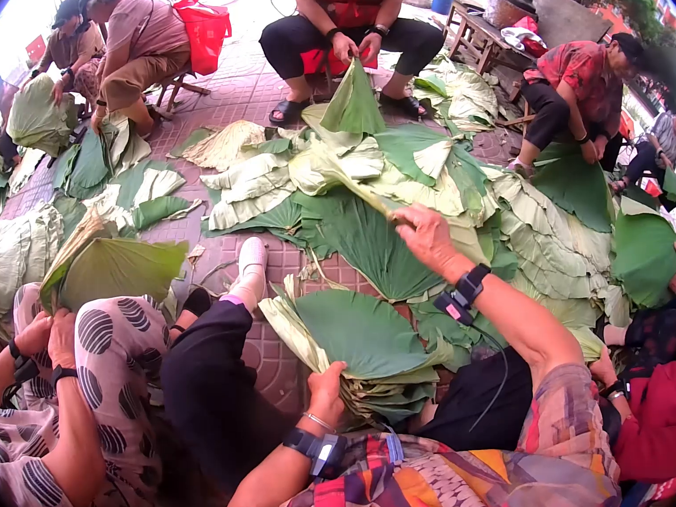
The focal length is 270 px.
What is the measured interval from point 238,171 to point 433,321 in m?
0.77

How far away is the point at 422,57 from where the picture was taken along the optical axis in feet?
2.66

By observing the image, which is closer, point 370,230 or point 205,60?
point 370,230

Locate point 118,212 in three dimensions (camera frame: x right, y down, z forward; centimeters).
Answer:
(-83.3, -15.4, 77.3)

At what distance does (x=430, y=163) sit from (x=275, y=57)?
64.6cm

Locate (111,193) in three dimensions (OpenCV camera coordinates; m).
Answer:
(-0.930, -0.244, 0.804)

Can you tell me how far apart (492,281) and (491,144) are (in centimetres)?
102.3

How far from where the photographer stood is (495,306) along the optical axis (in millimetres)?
318

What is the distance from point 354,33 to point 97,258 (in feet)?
3.33

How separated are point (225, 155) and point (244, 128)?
128mm

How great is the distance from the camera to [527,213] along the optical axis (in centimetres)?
69.0

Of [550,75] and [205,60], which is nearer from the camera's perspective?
[550,75]

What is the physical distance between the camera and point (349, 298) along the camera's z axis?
0.73 meters

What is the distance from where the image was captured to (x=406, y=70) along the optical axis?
0.89 m

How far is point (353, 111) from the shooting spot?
757mm

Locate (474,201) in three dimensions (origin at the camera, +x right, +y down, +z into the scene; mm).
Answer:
(389, -147, 692)

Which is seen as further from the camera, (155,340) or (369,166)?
(369,166)

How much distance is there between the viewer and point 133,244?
0.52 meters

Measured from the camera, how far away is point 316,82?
115.0 centimetres

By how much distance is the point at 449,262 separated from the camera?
371 millimetres

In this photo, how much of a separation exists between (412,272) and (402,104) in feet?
2.72

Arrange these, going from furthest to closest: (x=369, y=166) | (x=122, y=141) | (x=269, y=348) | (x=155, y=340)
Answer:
(x=122, y=141) > (x=369, y=166) > (x=269, y=348) > (x=155, y=340)

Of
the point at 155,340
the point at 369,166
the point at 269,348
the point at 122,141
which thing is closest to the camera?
the point at 155,340
